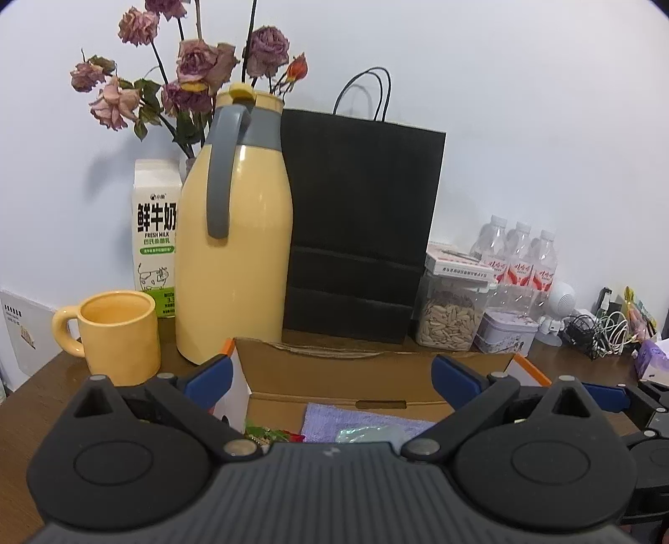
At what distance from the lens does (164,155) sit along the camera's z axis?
0.505m

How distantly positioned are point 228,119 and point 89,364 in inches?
11.42

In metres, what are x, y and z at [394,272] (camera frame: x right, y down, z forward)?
(0.090, -0.010, 0.447)

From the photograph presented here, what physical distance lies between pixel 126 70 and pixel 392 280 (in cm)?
69.0

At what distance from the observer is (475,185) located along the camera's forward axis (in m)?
0.521

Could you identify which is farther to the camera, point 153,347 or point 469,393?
point 153,347

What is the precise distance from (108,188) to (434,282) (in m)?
0.662

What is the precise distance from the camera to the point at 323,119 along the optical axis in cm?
40.5

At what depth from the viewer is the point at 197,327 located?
12.56 inches

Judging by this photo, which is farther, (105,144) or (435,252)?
(105,144)

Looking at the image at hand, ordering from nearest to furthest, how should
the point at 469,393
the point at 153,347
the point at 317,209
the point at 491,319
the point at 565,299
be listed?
the point at 469,393 < the point at 153,347 < the point at 317,209 < the point at 491,319 < the point at 565,299

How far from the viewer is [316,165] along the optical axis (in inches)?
16.58

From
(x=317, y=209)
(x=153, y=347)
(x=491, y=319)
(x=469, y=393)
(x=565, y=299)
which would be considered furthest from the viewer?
(x=565, y=299)

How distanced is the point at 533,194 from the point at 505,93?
0.691 ft

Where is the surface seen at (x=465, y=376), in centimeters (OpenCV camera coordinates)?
(5.1, 3.7, 10.8)

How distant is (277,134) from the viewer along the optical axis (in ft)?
1.054

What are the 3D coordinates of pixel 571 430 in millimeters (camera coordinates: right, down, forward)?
(58, 37, 53)

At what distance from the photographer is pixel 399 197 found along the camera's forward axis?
421 mm

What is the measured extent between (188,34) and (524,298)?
33.29 inches

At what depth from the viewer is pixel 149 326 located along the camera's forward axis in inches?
11.04

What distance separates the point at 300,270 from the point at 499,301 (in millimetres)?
373

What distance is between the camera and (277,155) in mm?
321

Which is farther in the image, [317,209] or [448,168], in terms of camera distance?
[448,168]
